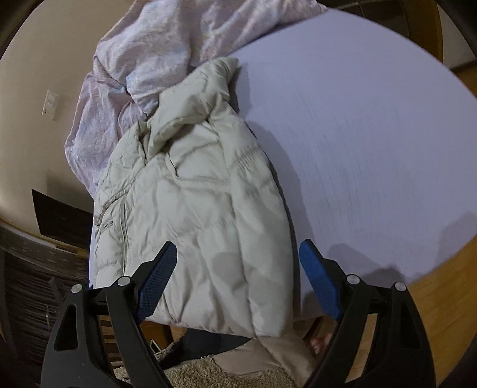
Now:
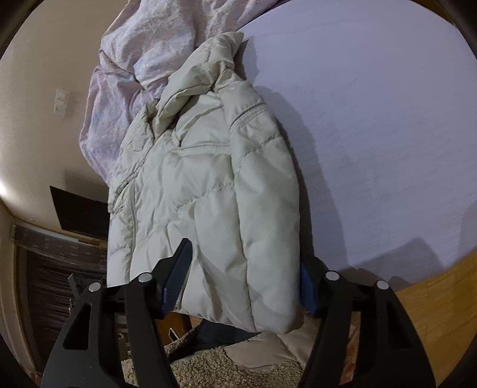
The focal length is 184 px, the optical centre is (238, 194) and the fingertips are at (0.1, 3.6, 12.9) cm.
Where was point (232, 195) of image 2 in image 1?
[234, 232]
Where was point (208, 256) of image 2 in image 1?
[215, 280]
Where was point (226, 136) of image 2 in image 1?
[225, 175]
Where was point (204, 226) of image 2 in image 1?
[209, 255]
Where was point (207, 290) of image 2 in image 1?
[212, 306]
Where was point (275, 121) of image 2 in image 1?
[268, 165]
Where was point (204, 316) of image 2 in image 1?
[205, 328]
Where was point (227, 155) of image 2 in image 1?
[227, 194]
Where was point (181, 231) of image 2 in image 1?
[184, 256]
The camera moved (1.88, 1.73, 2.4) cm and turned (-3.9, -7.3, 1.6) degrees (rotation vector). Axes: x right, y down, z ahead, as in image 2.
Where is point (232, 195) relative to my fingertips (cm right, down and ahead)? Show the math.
In image 1: (234, 232)
Lens distortion: small
With the camera's turn undone = (234, 232) rotated by (3.9, 7.3, -1.6) degrees = (258, 219)
Parallax in x = 258 - 232 = 26 px
Pixels from centre = 258 - 238 = 20 px
Depth = (focal length * move right - pixels from centre * move ahead) / parallax = (184 * 1.88 - 20 * 2.4) / 26 = (345.92 - 48) / 26 = 297.92 / 26 = 11.5 cm
Right of the camera = (x - centre x) * depth / focal length = (232 - 238) * 11.5 / 184 = -0.4 cm
Down from the camera = (y - centre y) * depth / focal length = (195 - 194) * 11.5 / 184 = 0.1 cm
From the fingertips = (right, down, depth) - fingertips = (-0.4, 0.1, 11.5) - (0.1, 3.6, 12.9) = (-0.5, -3.5, -1.4) cm
Between the fingers? no
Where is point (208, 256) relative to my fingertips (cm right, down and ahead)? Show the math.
In image 1: (215, 280)
Lens distortion: small
With the camera's turn undone = (215, 280) rotated by (3.9, 7.3, -1.6) degrees = (241, 265)
Parallax in x = 241 - 208 = 33 px
Pixels from centre = 241 - 238 = 3 px
Depth = (focal length * move right - pixels from centre * move ahead) / parallax = (184 * 1.88 - 3 * 2.4) / 33 = (345.92 - 7.2) / 33 = 338.72 / 33 = 10.3 cm
Right of the camera ≈ -1.8 cm
Down from the camera ≈ 3.7 cm
From the fingertips = (right, down, depth) - fingertips = (-1.8, 3.7, 10.3) - (0.1, 3.6, 12.9) = (-1.9, 0.1, -2.6) cm
Between the fingers? maybe
